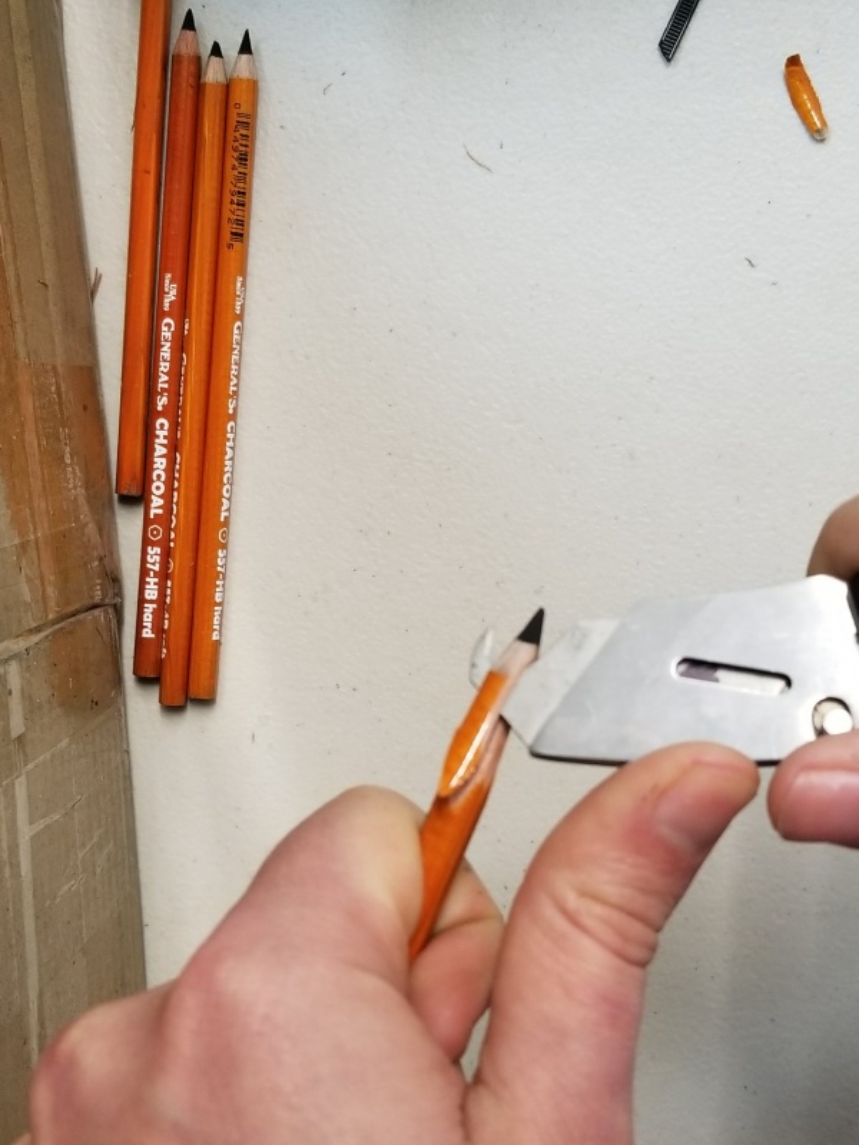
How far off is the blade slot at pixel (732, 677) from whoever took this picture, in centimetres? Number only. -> 24.5
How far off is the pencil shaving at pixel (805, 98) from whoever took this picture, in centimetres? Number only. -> 34.1
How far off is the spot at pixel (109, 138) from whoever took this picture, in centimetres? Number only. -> 37.0
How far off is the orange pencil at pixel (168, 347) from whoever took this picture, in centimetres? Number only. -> 36.1
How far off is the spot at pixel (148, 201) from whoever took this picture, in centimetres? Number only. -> 36.0
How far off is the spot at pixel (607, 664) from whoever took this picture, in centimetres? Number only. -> 24.6
